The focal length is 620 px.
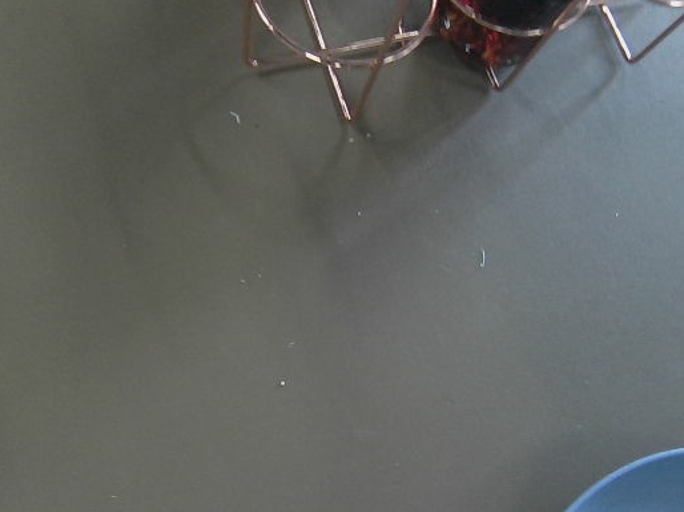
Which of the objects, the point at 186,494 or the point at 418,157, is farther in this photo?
the point at 418,157

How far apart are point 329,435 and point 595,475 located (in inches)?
5.27

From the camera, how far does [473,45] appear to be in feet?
1.099

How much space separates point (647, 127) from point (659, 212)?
5.2 cm

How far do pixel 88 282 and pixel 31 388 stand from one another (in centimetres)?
5.2

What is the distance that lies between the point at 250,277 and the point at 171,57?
122 mm

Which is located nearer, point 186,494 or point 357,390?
point 186,494

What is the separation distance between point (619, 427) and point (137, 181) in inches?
10.55

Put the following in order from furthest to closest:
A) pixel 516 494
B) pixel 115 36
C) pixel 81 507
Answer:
1. pixel 115 36
2. pixel 516 494
3. pixel 81 507

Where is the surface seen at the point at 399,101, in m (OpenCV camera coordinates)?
(0.031, -0.083, 0.338)

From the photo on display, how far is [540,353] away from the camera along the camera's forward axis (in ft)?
1.024

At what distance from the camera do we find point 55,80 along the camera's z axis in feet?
1.005

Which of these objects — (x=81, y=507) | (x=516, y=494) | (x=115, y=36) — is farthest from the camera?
(x=115, y=36)

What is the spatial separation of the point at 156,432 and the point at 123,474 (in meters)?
0.022

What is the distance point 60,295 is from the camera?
0.278 metres

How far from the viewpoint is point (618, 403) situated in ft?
1.025

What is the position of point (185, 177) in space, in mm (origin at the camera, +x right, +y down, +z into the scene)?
(-77, -38, 305)

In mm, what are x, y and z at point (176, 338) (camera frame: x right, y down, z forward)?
(-76, 38, 282)

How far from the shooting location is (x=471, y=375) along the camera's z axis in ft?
0.992

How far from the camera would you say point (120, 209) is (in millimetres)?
294

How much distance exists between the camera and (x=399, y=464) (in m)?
0.284

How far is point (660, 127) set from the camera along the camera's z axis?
365 millimetres

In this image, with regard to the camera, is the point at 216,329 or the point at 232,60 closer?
the point at 216,329
